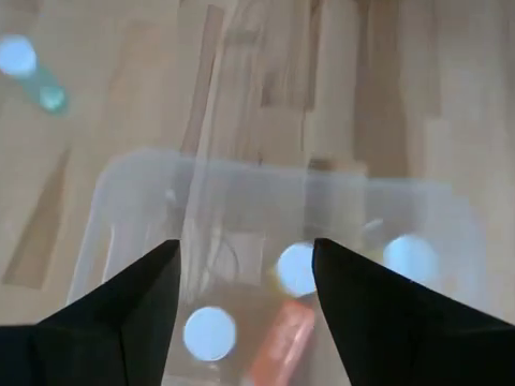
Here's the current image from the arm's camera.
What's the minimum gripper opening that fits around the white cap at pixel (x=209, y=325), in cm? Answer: 2.6 cm
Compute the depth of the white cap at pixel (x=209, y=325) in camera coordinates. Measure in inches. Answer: 7.0 in
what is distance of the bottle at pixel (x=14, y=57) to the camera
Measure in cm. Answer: 23.5 cm
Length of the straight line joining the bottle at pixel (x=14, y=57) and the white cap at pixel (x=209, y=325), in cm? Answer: 21.7 cm
